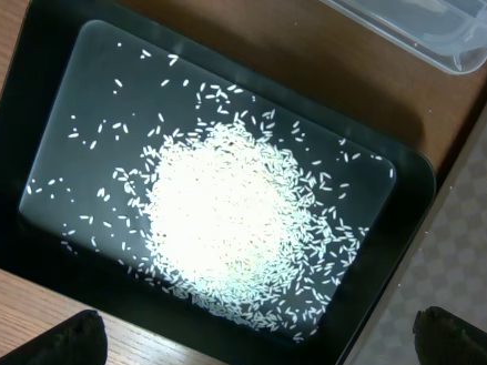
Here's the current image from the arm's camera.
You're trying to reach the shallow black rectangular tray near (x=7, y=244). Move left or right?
Left for the shallow black rectangular tray near (x=7, y=244).
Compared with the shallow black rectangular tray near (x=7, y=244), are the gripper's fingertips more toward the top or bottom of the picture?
The gripper's fingertips are nearer the bottom of the picture than the shallow black rectangular tray near (x=7, y=244).
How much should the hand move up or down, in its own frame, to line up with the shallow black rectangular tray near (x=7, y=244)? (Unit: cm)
Move 7.0 centimeters down.
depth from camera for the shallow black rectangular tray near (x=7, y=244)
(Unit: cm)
I'd say 25.8 centimeters.
